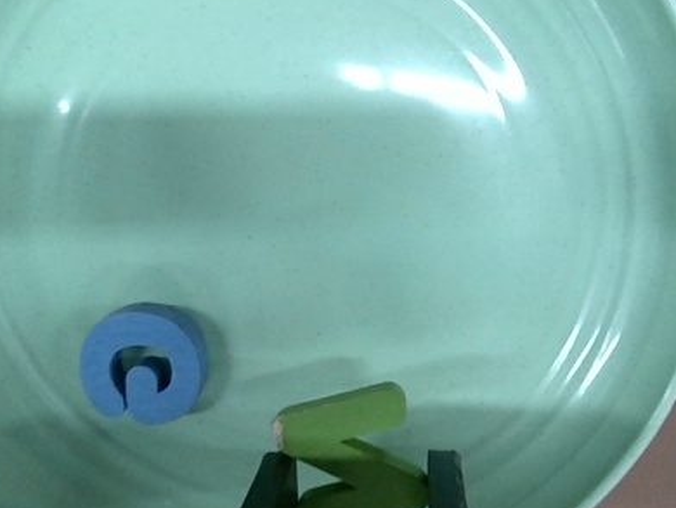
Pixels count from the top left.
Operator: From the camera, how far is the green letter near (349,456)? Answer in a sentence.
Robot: Relative to the camera, the green letter near (349,456) sits at a depth of 0.152 m.
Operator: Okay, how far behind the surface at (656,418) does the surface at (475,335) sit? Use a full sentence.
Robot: The depth of the surface at (475,335) minus the depth of the surface at (656,418) comes out to 0.023 m.
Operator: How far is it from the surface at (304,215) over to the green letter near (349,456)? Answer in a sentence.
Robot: Taking depth into account, the surface at (304,215) and the green letter near (349,456) are 0.060 m apart.
